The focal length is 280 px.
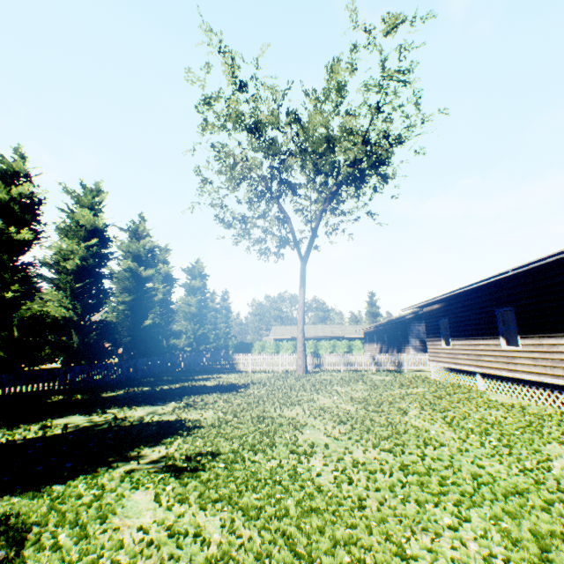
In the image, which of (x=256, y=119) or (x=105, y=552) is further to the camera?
(x=256, y=119)

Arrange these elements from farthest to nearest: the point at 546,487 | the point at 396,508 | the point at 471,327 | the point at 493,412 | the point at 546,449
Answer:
the point at 471,327 → the point at 493,412 → the point at 546,449 → the point at 546,487 → the point at 396,508

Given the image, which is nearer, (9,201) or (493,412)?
(493,412)

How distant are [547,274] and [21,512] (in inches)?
534

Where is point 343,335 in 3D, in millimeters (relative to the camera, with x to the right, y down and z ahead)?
(10859, 9453, 50000)

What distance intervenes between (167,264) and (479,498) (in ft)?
95.5

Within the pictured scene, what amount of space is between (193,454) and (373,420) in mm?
4961

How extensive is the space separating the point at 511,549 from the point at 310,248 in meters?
20.5

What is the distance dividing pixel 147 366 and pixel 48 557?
1837 cm

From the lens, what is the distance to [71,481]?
4.41 m

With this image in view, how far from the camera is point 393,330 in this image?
3056 centimetres

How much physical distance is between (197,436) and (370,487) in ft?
13.3

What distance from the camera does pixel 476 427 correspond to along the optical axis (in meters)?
7.16

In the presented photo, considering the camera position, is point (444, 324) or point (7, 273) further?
point (444, 324)

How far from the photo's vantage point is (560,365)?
8750 millimetres

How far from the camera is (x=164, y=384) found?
15445 millimetres

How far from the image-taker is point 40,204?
43.5 feet

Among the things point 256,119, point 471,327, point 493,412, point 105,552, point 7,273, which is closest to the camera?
point 105,552

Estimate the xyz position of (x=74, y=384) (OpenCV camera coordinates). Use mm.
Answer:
(-9924, 4909, 13484)

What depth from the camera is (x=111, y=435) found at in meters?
6.77

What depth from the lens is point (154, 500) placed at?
13.0 ft

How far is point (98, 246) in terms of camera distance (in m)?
17.9

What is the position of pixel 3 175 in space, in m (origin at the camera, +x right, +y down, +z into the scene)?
(-12.14, -4.64, 12.31)
